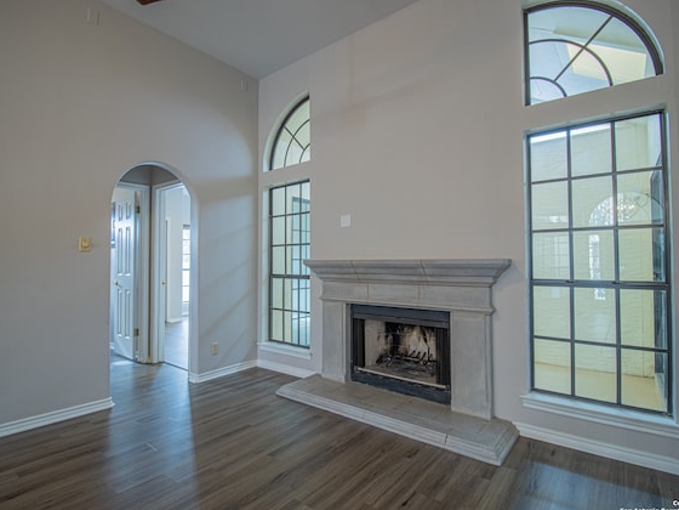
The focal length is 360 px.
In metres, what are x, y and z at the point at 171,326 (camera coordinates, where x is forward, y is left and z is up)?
(7.88, 3.66, -1.55)

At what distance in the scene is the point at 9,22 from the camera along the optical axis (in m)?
2.76

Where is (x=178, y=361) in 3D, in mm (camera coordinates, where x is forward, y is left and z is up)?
(4855, 2158, -1426)

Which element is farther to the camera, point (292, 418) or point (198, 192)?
point (198, 192)

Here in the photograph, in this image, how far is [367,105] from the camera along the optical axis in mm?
3629

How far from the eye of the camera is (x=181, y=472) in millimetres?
2218

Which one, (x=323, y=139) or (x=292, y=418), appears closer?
(x=292, y=418)

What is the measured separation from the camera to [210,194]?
410 centimetres

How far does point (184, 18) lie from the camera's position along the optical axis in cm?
347

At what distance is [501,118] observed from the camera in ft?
9.26

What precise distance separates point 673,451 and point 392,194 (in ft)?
8.57

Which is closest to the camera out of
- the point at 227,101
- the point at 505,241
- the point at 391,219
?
the point at 505,241

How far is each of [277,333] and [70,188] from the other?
261cm

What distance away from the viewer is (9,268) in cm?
275

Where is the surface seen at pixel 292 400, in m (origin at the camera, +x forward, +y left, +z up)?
(3.39, 0.44, -1.35)

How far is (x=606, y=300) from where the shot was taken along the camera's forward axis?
2.51 meters

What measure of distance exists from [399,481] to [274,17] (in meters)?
3.95

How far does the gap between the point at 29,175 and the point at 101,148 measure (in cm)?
59

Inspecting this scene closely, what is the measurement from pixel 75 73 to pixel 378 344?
3.69 meters

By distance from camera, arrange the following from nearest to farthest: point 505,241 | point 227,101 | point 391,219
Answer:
point 505,241
point 391,219
point 227,101

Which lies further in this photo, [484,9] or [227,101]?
[227,101]

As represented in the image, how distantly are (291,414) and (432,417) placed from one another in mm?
1158

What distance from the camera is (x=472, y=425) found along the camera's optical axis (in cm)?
266
